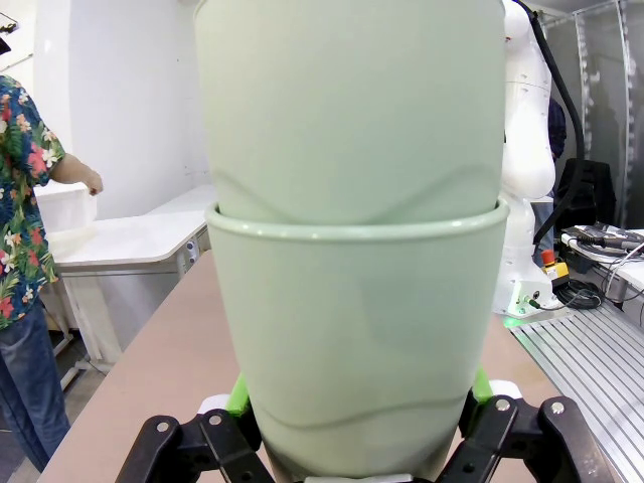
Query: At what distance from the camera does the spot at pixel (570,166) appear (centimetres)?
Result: The depth is 264.0cm.
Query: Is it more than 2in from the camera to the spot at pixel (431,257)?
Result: Yes
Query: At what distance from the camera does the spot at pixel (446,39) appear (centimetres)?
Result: Somewhere near 5.5cm.
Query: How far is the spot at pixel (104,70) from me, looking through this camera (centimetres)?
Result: 171.7cm from the camera.
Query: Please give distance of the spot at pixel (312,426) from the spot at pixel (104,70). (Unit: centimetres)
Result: 237.0cm or so.
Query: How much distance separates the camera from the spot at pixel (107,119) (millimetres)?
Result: 1818mm.
